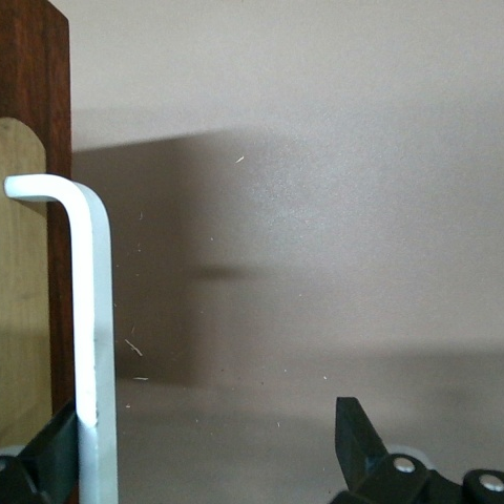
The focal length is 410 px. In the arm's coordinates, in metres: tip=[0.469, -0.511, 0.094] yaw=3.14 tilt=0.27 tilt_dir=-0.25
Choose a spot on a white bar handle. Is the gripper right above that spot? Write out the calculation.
White bar handle: pixel (89, 226)
Spot straight below the gripper: (269, 347)
Offset right in the picture ≈ -0.025 m
Offset up in the picture ≈ 0.074 m
Picture right, in the arm's axes = (cos(yaw), sin(yaw)) = (cos(3.14), sin(3.14)) = (-1.000, 0.002)
Picture up, in the arm's axes = (-sin(yaw), cos(yaw)) = (-0.002, -1.000)
Move = offset right × picture right + offset up × picture up = -0.025 × (-1.000, 0.002) + 0.074 × (-0.002, -1.000) = (0.025, -0.074) m
Target = tip + move = (0.469, -0.511) + (0.025, -0.074) = (0.494, -0.585) m
Distance to move = √(0.025² + (-0.074)²) = 0.078 m
Lined up (within 0.02 m)? 0.078 ≥ 0.02, so no
